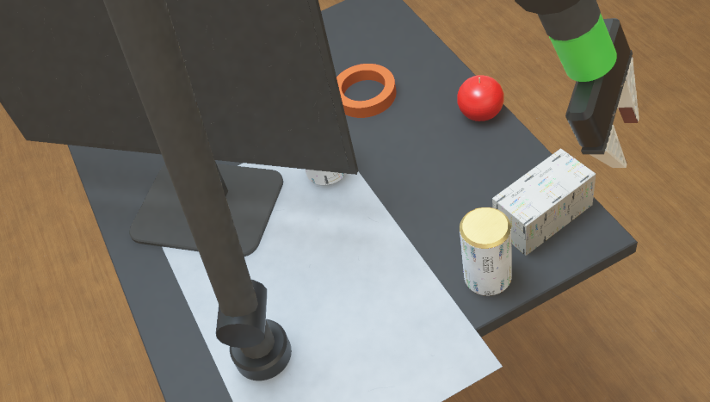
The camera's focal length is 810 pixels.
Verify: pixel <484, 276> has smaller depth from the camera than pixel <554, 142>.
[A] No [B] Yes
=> B
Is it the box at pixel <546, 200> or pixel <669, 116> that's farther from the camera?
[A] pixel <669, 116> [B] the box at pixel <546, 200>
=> A
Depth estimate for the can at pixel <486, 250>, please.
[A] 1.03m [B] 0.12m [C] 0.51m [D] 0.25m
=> A
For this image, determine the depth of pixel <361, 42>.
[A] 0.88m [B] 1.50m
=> B
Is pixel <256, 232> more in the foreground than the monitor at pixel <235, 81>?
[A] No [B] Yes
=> A
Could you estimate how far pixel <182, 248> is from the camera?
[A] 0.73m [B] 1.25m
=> B
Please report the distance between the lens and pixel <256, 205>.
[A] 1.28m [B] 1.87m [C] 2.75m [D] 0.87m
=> A
